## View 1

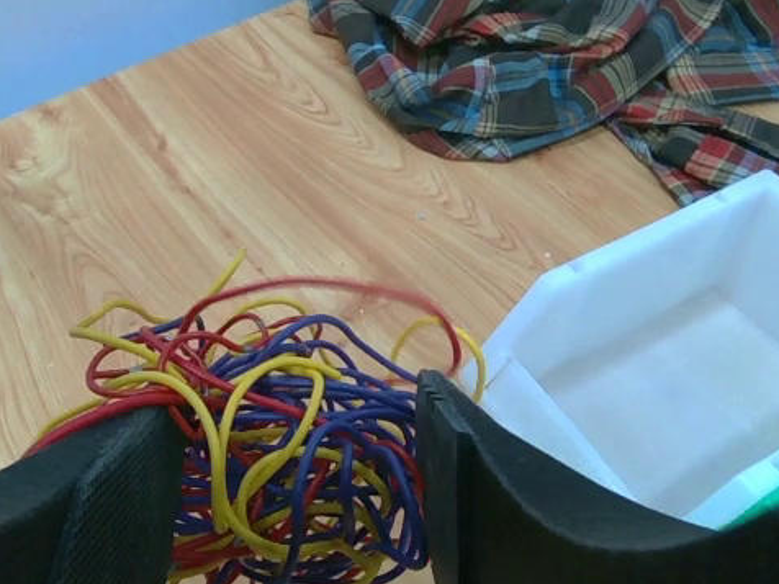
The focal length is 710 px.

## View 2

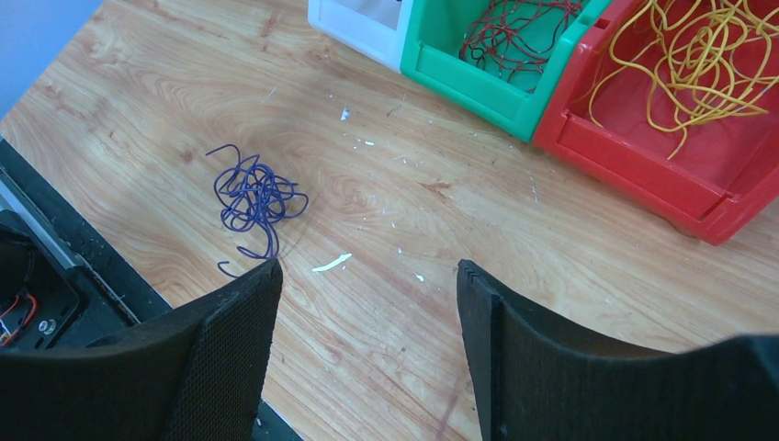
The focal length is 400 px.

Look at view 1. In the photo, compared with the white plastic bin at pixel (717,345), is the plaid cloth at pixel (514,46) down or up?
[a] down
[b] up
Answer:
b
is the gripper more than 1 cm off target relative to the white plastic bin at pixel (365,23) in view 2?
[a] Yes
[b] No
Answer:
a
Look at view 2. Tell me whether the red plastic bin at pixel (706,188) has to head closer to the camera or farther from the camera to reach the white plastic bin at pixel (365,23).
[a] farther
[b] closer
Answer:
a
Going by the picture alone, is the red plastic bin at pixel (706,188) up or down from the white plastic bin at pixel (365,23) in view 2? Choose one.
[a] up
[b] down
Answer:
b
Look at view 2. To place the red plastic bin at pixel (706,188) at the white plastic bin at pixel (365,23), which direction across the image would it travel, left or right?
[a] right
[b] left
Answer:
b
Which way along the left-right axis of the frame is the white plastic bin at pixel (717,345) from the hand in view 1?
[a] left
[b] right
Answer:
b
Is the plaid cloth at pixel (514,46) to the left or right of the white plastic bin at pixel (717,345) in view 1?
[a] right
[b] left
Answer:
b
